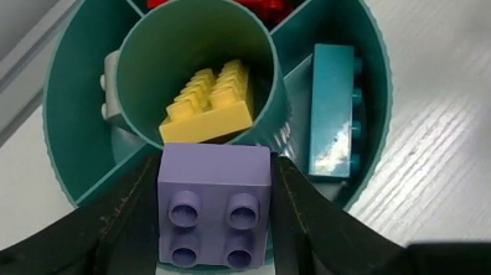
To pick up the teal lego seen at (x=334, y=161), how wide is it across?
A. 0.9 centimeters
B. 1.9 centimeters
B
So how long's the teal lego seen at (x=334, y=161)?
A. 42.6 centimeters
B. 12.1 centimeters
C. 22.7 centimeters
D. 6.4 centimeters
D
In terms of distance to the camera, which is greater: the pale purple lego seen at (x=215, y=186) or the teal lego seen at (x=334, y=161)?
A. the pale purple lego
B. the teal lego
B
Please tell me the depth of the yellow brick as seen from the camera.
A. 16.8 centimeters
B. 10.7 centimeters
A
